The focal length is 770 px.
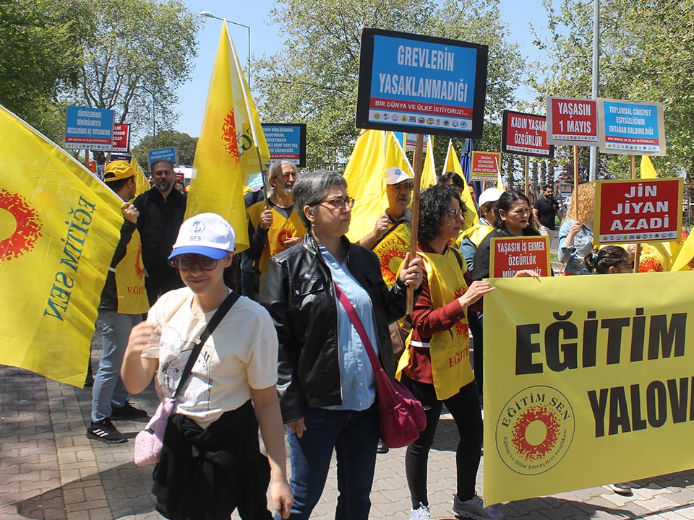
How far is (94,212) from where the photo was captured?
452 centimetres

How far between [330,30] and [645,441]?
29101 mm

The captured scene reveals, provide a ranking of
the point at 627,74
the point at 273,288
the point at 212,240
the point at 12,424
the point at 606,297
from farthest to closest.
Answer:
the point at 627,74, the point at 12,424, the point at 606,297, the point at 273,288, the point at 212,240

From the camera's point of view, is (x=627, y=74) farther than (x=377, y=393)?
Yes

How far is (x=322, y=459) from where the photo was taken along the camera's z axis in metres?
3.29

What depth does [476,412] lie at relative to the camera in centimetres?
416

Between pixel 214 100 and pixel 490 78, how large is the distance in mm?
27831

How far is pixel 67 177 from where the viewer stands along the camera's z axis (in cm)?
446

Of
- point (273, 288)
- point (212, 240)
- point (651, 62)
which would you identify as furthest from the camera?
point (651, 62)

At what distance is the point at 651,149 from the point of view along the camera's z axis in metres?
7.06

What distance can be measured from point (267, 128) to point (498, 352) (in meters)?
7.60

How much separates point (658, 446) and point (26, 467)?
393cm

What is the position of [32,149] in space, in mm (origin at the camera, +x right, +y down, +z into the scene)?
(-1756, -616, 4410)

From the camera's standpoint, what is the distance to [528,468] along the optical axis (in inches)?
160

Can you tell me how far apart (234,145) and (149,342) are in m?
2.64

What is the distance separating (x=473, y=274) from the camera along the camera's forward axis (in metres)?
5.22

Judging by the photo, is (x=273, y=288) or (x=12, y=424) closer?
(x=273, y=288)

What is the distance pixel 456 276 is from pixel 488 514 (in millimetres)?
1310

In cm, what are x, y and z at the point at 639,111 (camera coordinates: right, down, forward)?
(268, -136, 699)

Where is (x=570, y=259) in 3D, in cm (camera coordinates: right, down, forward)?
(202, 0, 690)

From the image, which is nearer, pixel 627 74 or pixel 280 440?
pixel 280 440

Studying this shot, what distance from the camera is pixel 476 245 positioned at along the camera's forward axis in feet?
22.1

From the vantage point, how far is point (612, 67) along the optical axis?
2686cm
